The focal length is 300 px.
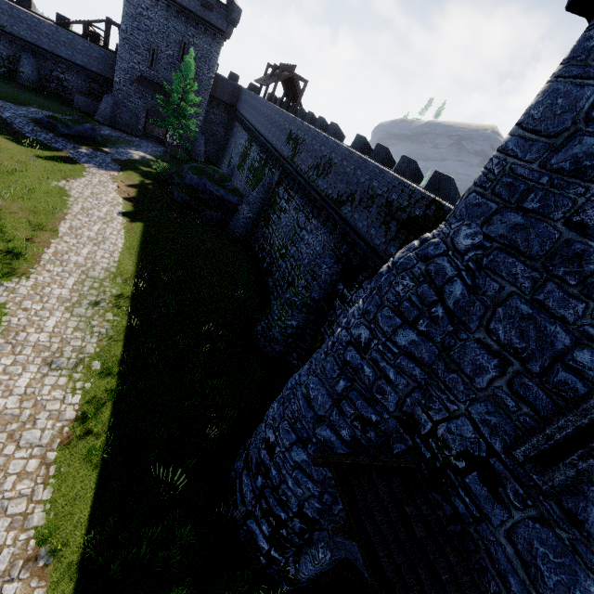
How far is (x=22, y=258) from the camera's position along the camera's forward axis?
13.3 meters

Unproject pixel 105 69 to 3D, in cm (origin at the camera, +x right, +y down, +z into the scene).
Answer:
(-2267, -2695, 3512)

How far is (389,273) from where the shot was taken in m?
6.31

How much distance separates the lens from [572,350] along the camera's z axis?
158 inches

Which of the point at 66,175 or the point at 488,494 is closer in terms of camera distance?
the point at 488,494

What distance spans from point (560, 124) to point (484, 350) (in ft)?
12.2

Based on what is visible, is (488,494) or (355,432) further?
(355,432)

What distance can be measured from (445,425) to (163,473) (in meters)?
8.55

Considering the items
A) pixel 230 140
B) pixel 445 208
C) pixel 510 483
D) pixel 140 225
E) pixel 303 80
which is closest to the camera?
pixel 510 483

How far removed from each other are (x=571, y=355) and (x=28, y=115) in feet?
126

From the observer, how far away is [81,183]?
2112 centimetres

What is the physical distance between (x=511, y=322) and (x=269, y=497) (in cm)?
742

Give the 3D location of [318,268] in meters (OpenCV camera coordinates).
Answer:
(1.05, -1.36, 14.27)

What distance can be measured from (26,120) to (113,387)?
90.9ft

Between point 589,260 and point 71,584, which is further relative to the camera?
point 71,584

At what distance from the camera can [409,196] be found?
10484mm

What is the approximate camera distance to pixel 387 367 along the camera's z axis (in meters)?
6.12

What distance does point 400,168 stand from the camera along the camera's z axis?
17.2 m

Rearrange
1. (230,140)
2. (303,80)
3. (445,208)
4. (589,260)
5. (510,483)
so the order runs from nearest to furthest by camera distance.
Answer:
(589,260)
(510,483)
(445,208)
(303,80)
(230,140)

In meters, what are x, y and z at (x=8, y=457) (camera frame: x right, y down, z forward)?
(-7.55, 4.20, 7.79)

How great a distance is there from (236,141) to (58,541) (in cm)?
4053

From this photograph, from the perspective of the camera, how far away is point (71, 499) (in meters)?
7.70

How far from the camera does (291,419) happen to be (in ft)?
25.7
